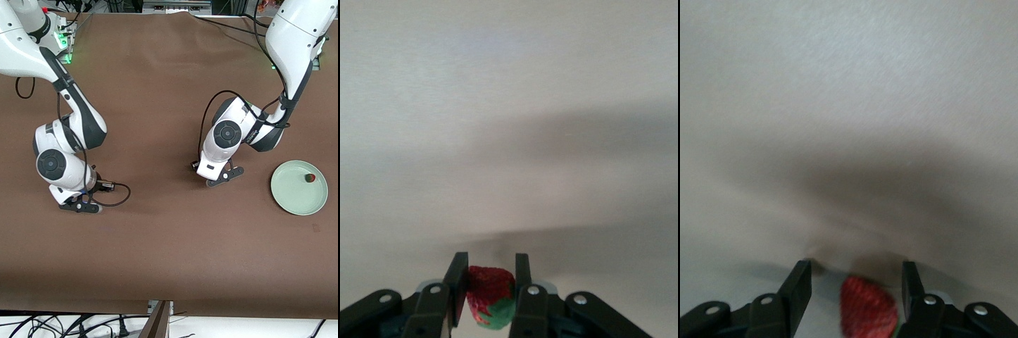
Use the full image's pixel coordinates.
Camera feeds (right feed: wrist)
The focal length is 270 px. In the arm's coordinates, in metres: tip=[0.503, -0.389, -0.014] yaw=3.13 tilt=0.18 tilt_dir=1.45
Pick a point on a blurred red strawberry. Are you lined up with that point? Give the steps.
Blurred red strawberry: at (867, 310)
Where the gripper would land: (855, 274)
Offset right in the picture: about 0.008 m
Offset up in the picture: about -0.005 m
Picture right, in the arm's axes = (cos(yaw), sin(yaw)) = (cos(3.13), sin(3.13)) = (-1.000, 0.012)
Picture up, in the arm's axes = (-sin(yaw), cos(yaw)) = (-0.012, -1.000)
Move = offset right * picture right + offset up * picture up = 0.008 * (-1.000, 0.012) + (-0.005) * (-0.012, -1.000) = (-0.008, 0.005) m
New position = tip + move = (0.503, -0.389) + (-0.008, 0.005) = (0.495, -0.384) m
Length of the move = sqrt((-0.008)^2 + 0.005^2) = 0.009 m
Lined up (within 0.02 m)? 0.009 < 0.02, so yes
